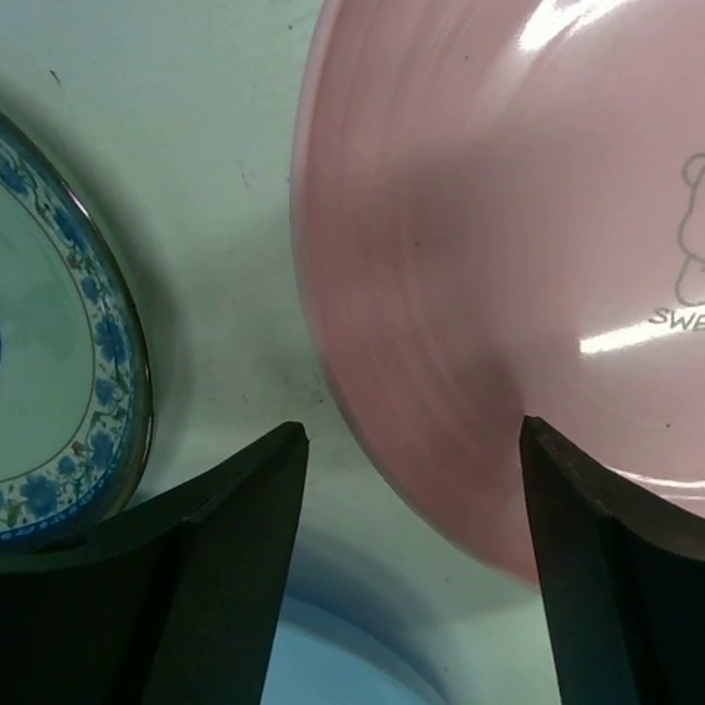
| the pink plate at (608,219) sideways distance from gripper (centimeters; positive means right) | 4.7 |
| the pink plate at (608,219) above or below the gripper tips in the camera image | above |
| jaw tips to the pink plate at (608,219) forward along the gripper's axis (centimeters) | 3.1 |
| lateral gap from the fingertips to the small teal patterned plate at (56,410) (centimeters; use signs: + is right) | -10.0 |
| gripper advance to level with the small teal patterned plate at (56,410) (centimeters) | 1.1 |
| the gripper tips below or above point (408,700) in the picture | above |
